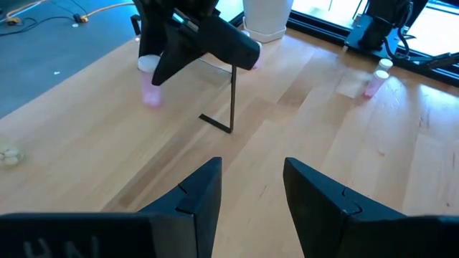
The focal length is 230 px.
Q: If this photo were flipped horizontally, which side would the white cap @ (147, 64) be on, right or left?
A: right
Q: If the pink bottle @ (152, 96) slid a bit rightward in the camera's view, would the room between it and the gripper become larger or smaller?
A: smaller
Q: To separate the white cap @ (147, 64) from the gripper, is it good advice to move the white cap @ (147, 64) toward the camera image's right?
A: no
